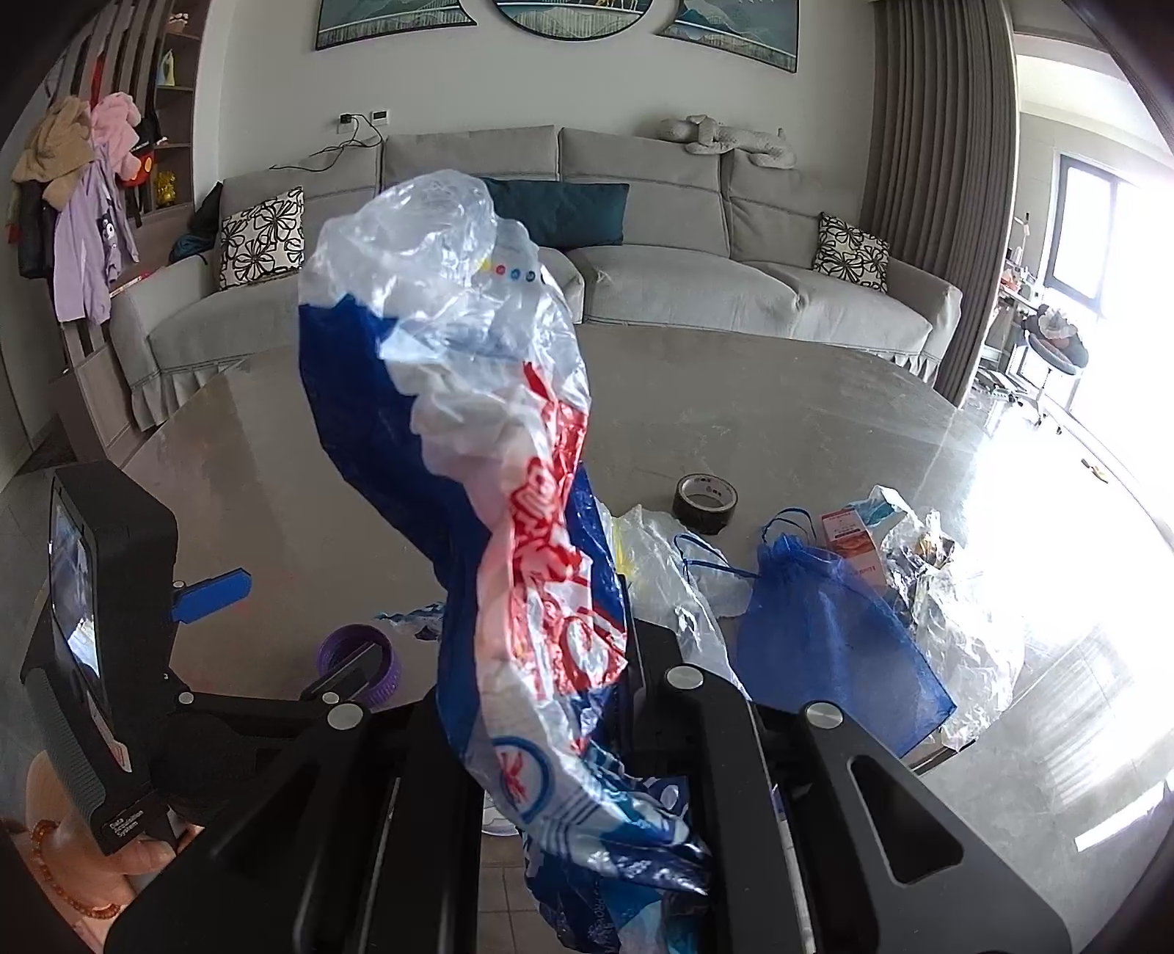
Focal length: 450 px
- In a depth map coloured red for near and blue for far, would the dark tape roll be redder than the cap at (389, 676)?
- No
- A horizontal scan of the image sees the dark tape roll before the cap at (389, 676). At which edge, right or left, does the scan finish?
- Left
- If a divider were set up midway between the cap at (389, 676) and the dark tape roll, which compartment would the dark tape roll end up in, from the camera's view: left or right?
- Right
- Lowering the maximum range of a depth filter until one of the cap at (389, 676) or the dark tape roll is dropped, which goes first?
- The dark tape roll
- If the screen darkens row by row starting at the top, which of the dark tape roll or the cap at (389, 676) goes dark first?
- The dark tape roll
